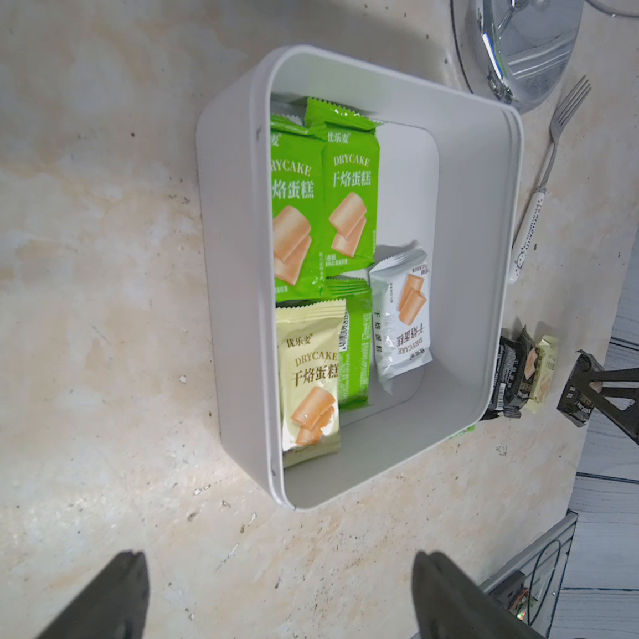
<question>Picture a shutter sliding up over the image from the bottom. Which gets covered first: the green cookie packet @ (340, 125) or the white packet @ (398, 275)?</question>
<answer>the white packet</answer>
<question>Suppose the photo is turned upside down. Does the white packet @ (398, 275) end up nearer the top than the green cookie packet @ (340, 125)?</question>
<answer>yes</answer>
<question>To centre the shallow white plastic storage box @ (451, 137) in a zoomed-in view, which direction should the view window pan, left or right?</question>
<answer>right</answer>
